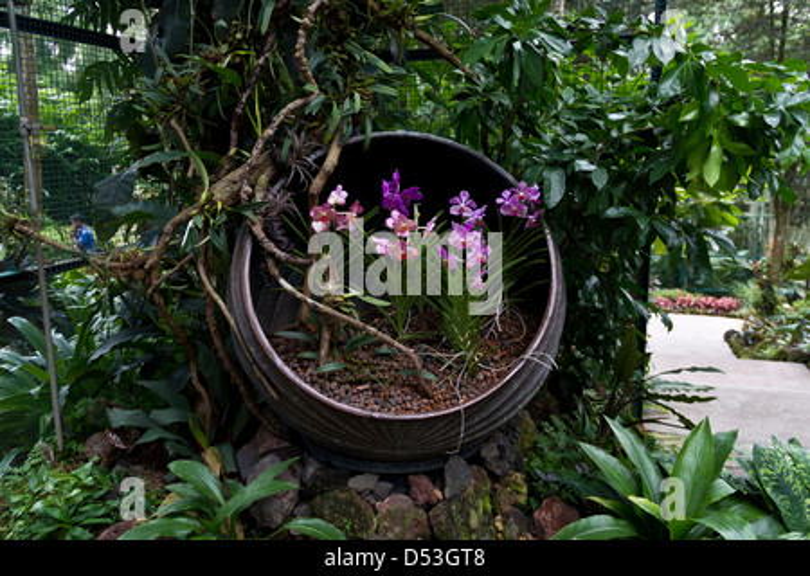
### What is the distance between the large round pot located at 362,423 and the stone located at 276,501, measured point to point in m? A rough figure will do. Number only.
0.4

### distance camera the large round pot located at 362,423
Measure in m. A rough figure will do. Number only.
2.5

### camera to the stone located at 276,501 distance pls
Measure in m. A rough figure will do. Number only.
2.6

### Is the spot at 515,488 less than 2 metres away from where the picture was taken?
no

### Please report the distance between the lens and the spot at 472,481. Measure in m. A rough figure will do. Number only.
2.7

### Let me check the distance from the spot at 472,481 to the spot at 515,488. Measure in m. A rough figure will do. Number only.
0.2

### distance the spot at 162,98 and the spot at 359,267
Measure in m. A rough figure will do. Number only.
1.0

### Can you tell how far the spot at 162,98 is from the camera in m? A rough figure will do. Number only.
3.0

